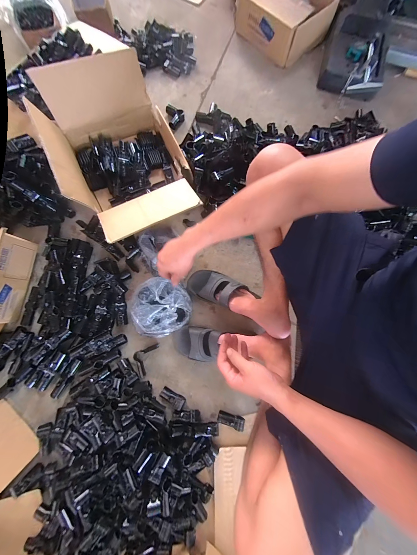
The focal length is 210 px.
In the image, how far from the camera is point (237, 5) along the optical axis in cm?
98.6

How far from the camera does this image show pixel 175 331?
2.190 feet

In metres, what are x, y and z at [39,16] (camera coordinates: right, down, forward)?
(-0.820, -1.269, 1.008)

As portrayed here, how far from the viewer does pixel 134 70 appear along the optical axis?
0.661m

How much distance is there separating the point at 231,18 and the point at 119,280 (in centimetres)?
149.9

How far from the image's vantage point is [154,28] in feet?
3.265

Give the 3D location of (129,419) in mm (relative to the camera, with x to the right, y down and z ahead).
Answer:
(-230, 417, 606)

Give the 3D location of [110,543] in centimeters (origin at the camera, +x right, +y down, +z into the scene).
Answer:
(-24.7, 66.9, 52.1)

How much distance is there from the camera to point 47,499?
0.588m

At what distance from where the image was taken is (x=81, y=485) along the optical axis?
0.573 metres

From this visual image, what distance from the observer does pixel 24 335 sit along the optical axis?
68.1cm

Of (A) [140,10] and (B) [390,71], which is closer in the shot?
(B) [390,71]

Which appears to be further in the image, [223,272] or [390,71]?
[390,71]

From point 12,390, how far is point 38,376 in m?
0.097

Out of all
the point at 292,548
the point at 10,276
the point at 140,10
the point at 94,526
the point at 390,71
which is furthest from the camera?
the point at 140,10

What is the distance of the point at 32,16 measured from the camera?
1005 mm

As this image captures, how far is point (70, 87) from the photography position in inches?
25.15

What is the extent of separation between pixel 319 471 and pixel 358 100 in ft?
4.508

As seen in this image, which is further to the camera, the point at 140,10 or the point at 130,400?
the point at 140,10

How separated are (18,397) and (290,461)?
2.630 feet

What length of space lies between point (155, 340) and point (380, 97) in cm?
147.9

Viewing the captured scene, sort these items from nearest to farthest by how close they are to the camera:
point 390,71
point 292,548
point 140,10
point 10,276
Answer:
point 292,548, point 10,276, point 390,71, point 140,10

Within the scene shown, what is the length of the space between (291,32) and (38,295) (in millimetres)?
1458
